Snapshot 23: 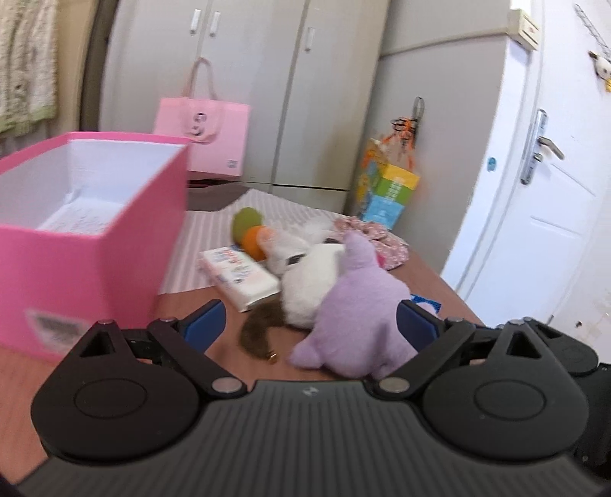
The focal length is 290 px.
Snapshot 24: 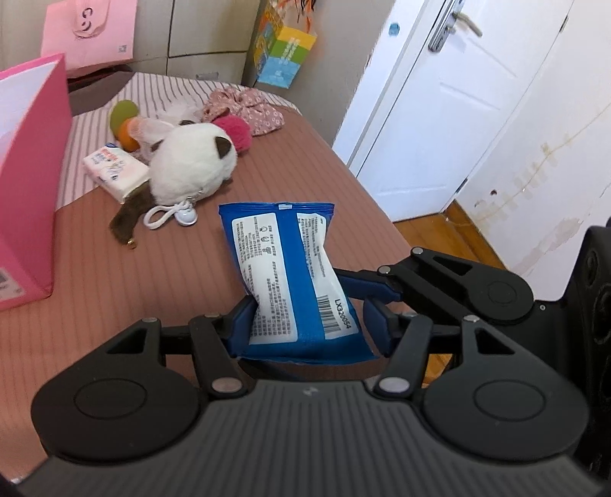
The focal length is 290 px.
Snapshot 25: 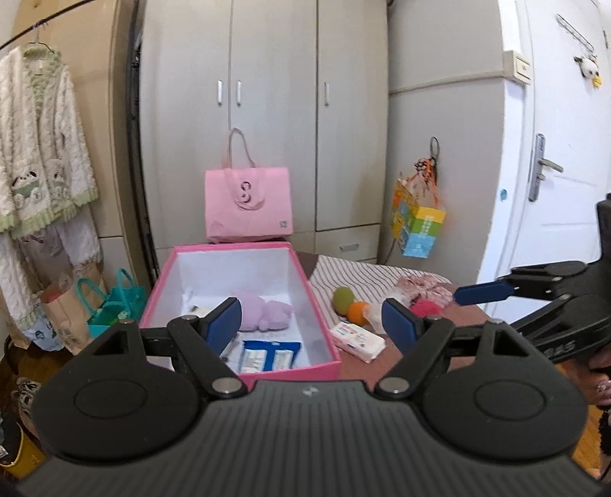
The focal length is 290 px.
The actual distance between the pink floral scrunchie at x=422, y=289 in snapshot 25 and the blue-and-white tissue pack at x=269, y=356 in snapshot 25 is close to 30.6 cm.
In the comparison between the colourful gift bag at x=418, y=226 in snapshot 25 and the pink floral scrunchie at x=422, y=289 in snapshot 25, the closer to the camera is the pink floral scrunchie.
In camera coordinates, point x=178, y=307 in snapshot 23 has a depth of 22.2 cm.
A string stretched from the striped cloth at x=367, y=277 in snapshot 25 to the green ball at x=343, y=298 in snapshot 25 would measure 16.3 cm.
